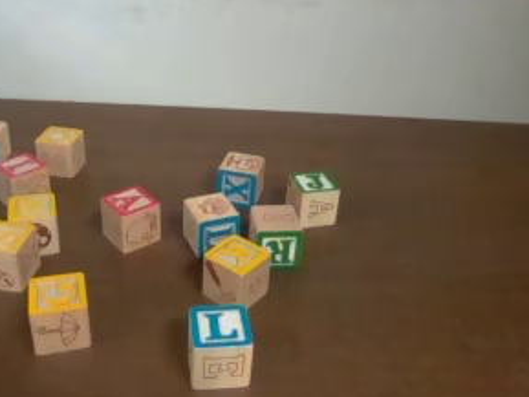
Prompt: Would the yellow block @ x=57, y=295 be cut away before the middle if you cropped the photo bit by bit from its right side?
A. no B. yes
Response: A

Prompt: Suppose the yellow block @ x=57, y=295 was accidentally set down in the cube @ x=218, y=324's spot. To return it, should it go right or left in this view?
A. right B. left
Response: B

